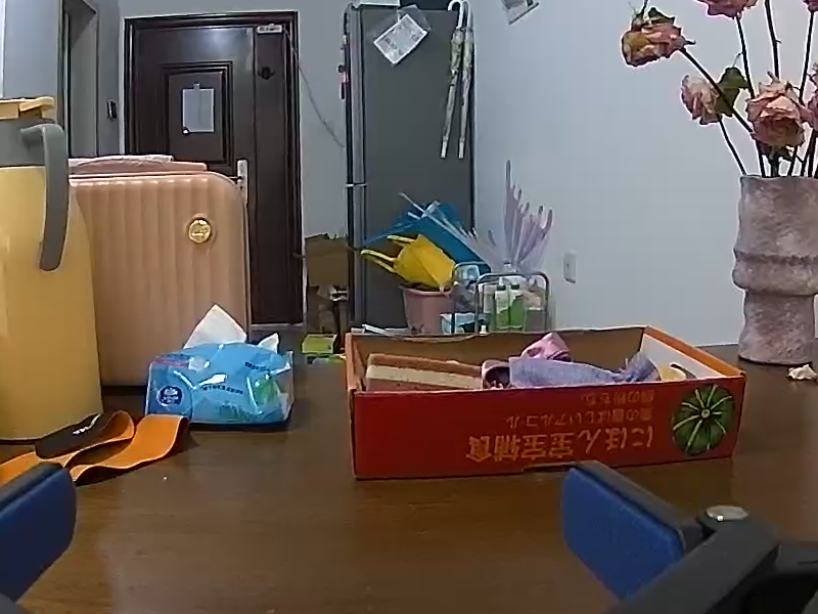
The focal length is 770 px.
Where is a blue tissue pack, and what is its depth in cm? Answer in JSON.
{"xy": [223, 387], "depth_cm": 68.9}
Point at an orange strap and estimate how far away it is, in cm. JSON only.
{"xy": [110, 453], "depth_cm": 61.4}
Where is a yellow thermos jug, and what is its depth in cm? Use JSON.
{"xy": [24, 274], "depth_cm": 62.7}
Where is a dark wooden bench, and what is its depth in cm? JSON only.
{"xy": [325, 551], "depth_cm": 45.0}
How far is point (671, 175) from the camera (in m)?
1.558
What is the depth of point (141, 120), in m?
4.935
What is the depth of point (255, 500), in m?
0.529
